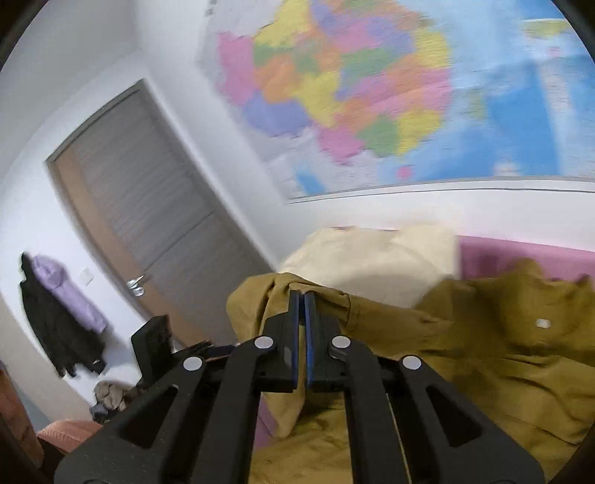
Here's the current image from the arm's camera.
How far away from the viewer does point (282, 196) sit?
About 83.4 cm from the camera.

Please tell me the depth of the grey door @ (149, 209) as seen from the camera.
126.8 cm.

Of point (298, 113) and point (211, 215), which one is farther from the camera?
Point (211, 215), by depth.

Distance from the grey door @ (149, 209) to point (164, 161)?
Somewhere around 33.8 cm.

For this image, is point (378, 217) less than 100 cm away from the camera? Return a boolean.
True

